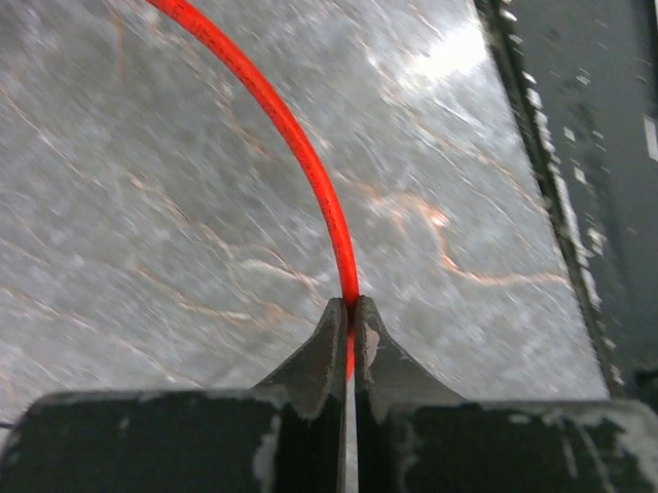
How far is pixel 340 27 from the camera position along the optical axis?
15.0cm

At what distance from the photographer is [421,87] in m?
0.161

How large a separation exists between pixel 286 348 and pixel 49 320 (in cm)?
11.6

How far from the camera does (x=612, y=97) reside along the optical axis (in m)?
0.161

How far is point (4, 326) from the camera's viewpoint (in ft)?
0.746

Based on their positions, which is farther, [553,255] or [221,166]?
[553,255]

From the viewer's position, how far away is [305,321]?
0.744 feet

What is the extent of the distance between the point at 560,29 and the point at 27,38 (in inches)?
7.13

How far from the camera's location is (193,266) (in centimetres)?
20.7

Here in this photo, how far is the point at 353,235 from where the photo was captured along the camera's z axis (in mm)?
198

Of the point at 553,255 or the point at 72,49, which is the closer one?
the point at 72,49

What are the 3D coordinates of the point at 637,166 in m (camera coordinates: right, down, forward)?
(0.129, -0.033, 0.176)

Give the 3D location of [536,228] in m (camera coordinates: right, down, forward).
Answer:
(0.094, -0.008, 0.195)

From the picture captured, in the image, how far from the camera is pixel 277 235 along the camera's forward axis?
19.8 cm

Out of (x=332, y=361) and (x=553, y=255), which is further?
(x=553, y=255)

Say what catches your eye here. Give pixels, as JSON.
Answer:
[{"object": "orange cable", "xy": [296, 135]}]

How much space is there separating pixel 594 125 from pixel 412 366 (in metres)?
0.138

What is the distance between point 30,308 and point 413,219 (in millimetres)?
187
